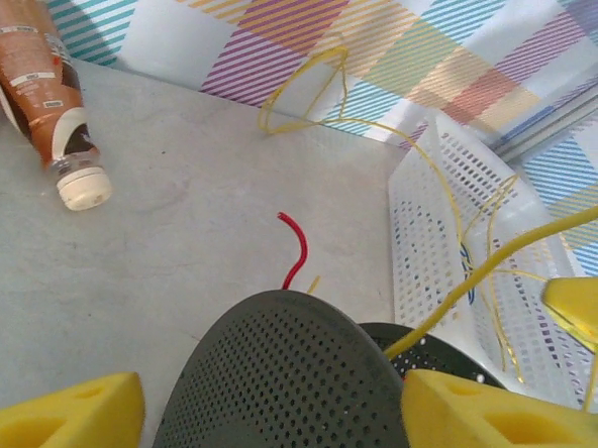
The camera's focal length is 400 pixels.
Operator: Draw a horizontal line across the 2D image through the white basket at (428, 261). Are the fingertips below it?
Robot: yes
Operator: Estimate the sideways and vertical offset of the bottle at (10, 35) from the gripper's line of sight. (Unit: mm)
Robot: 161 to the left, then 81 up
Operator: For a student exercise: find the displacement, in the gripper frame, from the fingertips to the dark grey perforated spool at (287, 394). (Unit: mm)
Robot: 7 to the right, then 61 down, then 57 forward
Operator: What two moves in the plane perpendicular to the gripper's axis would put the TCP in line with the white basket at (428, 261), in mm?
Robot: 156 to the right, then 114 down
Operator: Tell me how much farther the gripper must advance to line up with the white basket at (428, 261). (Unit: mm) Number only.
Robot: 272
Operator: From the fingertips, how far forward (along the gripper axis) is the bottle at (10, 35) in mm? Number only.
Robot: 209
